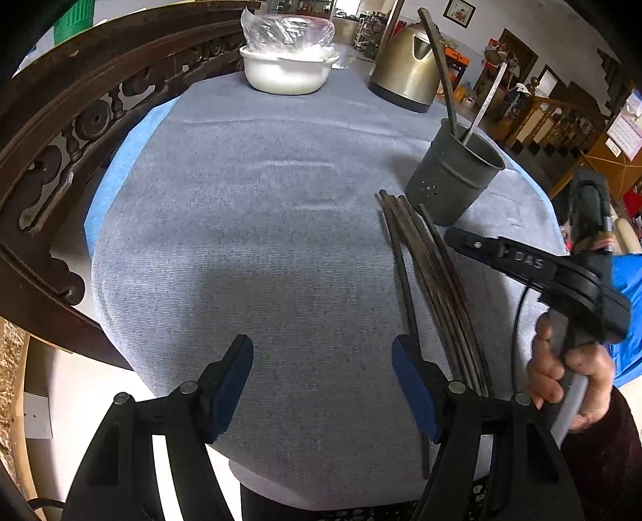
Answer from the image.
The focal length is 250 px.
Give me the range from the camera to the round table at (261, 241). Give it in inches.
8.8
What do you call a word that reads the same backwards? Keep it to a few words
A palindrome
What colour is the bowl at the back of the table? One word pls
White
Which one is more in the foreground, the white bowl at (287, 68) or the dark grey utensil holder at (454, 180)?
dark grey utensil holder
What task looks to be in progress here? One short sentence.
Someone seems to be using hand-held grippers to move long thin sticks between the table and a cup.
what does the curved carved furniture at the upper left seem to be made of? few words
Dark, polished wood
